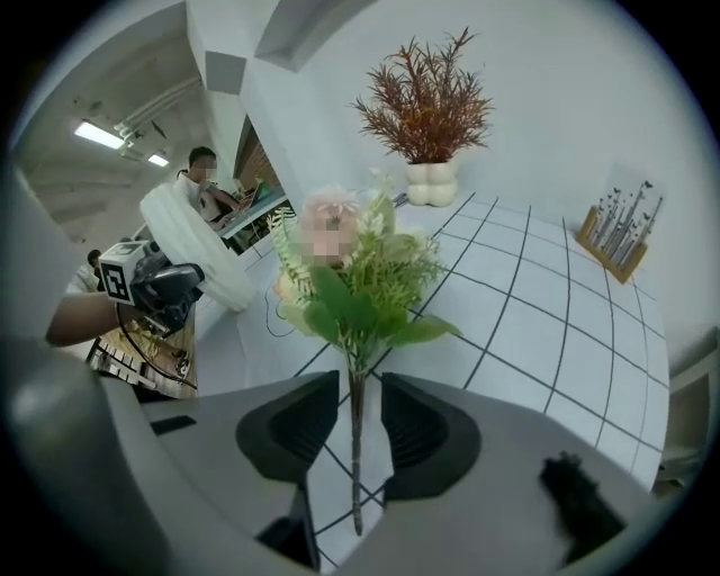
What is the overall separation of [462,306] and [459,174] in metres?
0.349

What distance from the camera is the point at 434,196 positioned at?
0.887 feet

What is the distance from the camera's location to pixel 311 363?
0.508 ft

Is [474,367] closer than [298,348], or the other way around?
[474,367]

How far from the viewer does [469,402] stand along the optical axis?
6.1 cm

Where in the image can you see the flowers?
(354, 286)

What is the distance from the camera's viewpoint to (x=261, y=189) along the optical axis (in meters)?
1.313

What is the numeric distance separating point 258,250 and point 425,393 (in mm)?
446

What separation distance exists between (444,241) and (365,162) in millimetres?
586

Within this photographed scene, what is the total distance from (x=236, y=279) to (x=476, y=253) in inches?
13.12

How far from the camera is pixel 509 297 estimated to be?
0.453ft

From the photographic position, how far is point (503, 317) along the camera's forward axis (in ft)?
0.420

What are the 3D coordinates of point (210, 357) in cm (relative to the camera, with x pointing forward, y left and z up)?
(19.6, 23.1, -10.4)

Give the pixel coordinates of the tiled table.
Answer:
(529,315)

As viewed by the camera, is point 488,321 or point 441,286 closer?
point 488,321

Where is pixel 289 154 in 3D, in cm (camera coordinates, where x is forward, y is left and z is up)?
(62.5, 33.6, 61.8)

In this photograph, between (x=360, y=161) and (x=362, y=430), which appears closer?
(x=362, y=430)

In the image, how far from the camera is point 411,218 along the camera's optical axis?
27.9 centimetres

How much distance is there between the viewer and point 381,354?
0.142 meters
